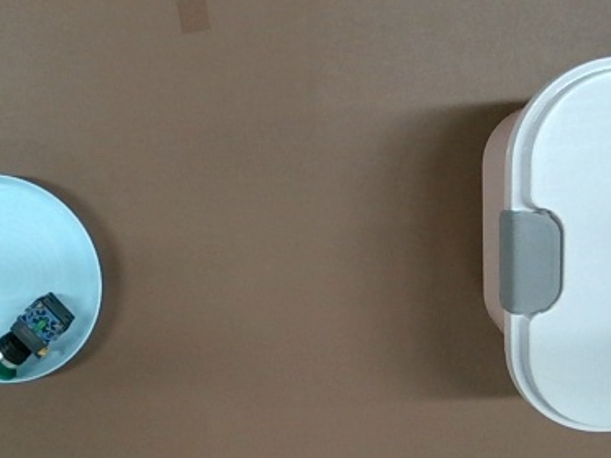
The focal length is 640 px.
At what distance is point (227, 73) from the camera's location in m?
0.531

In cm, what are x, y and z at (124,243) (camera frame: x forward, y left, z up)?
(54.6, 15.9, -1.3)

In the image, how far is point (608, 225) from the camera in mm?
407

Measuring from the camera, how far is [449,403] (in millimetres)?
582

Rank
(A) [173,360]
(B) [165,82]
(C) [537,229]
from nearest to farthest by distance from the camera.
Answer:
(C) [537,229] → (B) [165,82] → (A) [173,360]

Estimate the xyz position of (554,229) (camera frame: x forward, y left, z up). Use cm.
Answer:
(40.4, -15.1, 0.0)

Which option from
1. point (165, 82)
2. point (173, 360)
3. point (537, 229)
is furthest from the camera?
point (173, 360)

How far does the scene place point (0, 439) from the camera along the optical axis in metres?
0.566

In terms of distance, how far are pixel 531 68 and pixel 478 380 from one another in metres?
0.271

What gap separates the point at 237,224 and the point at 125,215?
3.84 inches

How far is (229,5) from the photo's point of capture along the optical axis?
1.717 ft

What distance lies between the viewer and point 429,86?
542 mm

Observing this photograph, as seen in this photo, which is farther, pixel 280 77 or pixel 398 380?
pixel 398 380

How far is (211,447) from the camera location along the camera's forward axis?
57.7 centimetres

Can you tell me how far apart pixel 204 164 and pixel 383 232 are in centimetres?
16.4

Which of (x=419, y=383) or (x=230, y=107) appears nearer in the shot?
(x=230, y=107)

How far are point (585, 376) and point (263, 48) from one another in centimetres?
34.1

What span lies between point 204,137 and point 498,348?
0.317 m

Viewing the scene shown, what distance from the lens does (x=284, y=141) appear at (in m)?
0.542

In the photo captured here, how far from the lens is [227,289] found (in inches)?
21.92

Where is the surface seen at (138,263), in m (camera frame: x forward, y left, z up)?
(0.549, 0.147, -0.030)

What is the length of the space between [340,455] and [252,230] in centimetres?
22.4

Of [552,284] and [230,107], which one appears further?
[230,107]
